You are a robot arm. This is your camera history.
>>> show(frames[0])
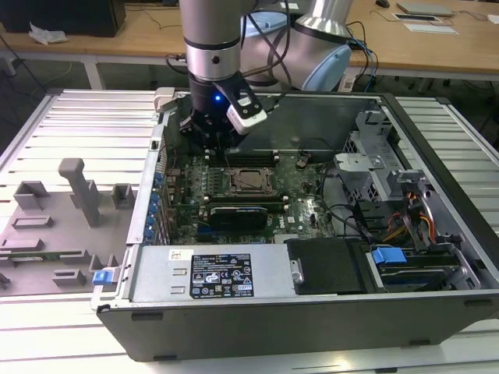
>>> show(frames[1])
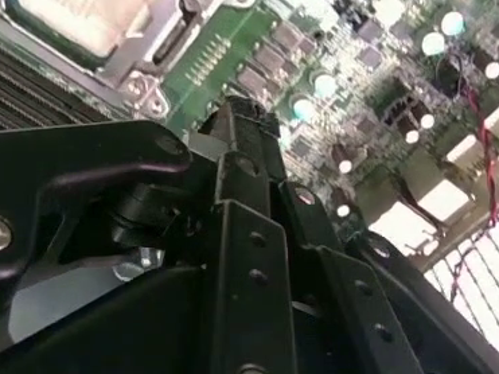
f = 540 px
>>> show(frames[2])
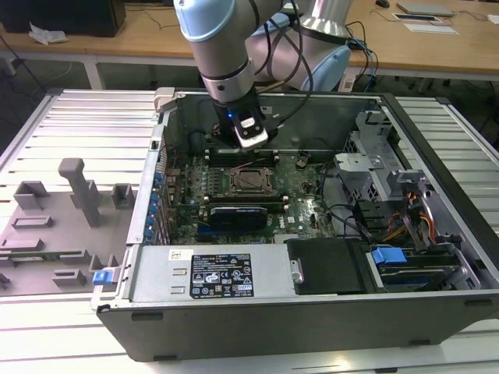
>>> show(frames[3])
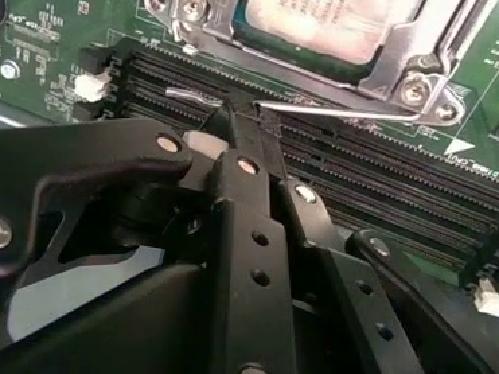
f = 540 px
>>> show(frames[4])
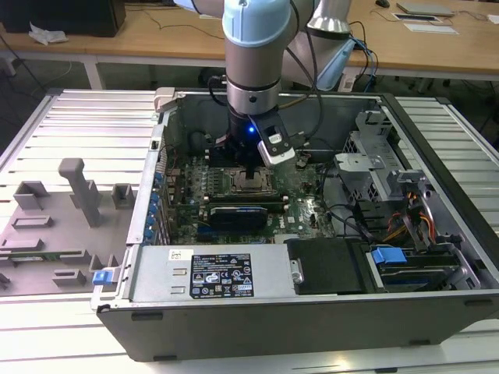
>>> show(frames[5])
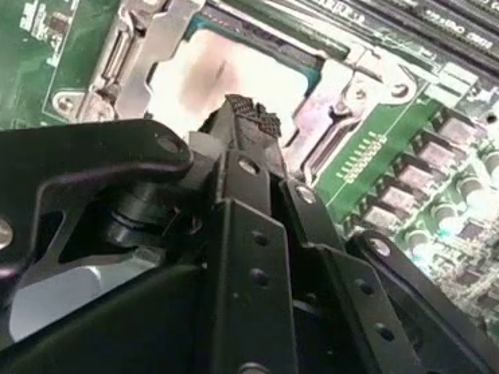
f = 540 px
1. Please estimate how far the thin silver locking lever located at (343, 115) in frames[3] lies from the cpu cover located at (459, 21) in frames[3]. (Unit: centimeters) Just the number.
4.2
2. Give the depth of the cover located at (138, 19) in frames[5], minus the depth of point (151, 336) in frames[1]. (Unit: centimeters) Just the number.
8.2
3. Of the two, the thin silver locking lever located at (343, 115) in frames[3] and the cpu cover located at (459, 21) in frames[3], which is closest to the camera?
cpu cover
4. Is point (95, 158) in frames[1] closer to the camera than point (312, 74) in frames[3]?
Yes
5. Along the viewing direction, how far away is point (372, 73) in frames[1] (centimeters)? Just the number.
20.9
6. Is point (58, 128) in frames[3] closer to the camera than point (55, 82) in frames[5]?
Yes
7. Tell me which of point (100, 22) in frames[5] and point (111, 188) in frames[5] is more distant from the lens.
point (100, 22) in frames[5]
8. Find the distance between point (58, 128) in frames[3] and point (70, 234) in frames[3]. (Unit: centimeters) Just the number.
2.1
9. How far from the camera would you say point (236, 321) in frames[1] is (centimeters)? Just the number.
7.2
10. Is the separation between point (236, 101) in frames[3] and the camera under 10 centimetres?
No
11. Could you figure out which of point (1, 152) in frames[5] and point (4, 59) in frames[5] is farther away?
point (4, 59) in frames[5]
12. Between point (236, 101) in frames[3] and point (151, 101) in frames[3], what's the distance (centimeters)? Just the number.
3.9
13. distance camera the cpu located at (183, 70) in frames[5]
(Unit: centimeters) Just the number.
16.0
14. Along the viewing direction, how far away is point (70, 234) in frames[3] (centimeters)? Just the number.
10.0
